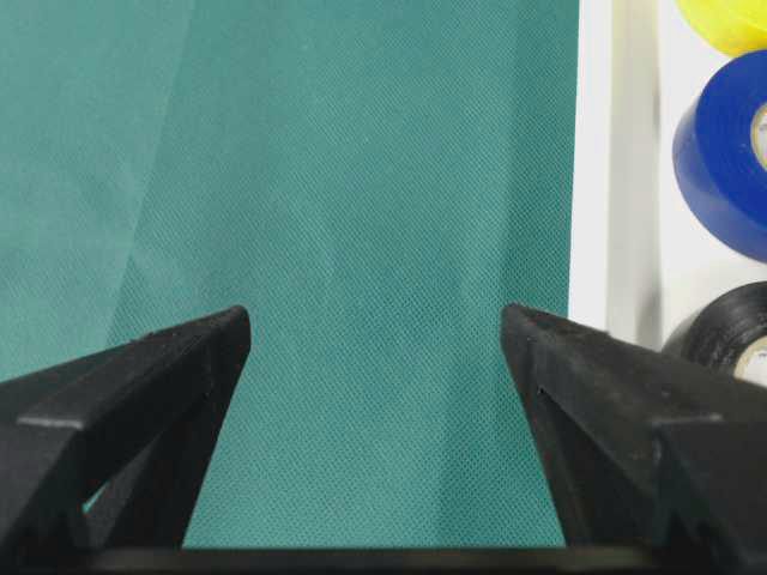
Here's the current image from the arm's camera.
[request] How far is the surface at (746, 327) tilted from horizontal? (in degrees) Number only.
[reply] 3
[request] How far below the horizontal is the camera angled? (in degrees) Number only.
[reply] 71
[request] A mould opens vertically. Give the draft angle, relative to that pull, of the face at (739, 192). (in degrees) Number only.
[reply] 88
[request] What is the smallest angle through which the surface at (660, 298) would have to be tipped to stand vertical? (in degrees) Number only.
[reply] 89
